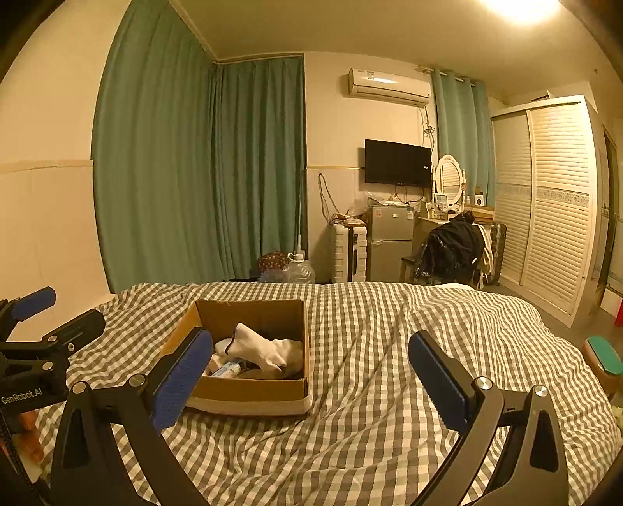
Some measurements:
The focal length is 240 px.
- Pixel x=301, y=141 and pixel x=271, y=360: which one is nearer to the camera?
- Pixel x=271, y=360, by the look of it.
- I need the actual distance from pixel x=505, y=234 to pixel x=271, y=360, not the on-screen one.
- Roughly 2.78 meters in a straight line.
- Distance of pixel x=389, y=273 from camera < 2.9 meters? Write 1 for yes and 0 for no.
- 1
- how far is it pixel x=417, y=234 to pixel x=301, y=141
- Roughly 1.46 meters.
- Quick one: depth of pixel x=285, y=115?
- Roughly 2.12 meters.
